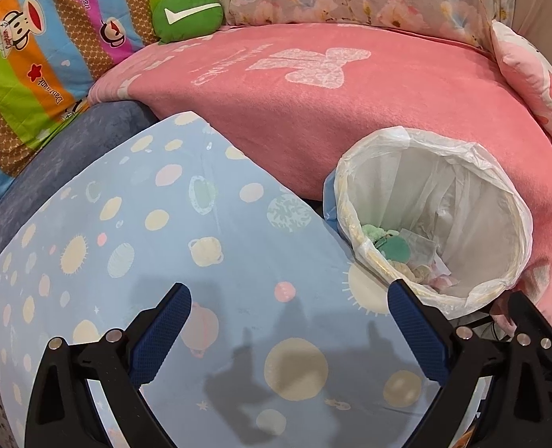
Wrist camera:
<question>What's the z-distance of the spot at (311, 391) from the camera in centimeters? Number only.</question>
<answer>16.0</answer>
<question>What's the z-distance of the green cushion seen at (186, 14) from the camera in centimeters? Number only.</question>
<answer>76.6</answer>
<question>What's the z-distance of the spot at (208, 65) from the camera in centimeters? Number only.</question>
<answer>49.8</answer>
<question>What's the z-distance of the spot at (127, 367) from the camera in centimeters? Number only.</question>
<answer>5.9</answer>
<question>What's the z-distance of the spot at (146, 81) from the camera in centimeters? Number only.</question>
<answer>54.8</answer>
